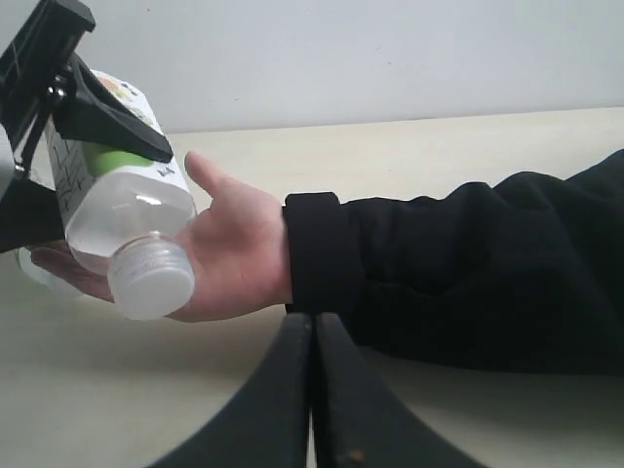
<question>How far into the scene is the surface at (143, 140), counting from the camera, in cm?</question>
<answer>Approximately 25.3 centimetres.</answer>
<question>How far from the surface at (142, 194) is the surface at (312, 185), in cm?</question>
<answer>approx 31.2 centimetres</answer>
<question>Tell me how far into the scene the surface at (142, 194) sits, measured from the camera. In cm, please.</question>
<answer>It's about 24.5 centimetres away.</answer>
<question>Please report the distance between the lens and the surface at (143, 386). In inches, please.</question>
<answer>Maybe 13.1 inches.</answer>
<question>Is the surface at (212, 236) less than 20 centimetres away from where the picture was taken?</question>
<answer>No</answer>
